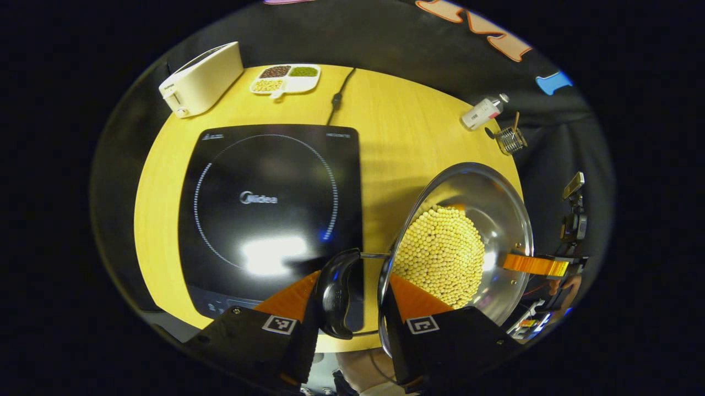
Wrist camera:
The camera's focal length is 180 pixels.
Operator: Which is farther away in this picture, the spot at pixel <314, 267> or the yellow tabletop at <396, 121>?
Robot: the yellow tabletop at <396, 121>
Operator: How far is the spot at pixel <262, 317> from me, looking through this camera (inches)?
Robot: 2.3 inches
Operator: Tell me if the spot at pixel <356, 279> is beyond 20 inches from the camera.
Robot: no
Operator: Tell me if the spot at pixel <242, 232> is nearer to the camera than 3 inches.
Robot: no
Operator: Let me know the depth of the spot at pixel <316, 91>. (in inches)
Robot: 12.0 inches
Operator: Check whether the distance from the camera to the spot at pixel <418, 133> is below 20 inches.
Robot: yes
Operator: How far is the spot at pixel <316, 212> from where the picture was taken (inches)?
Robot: 8.3 inches
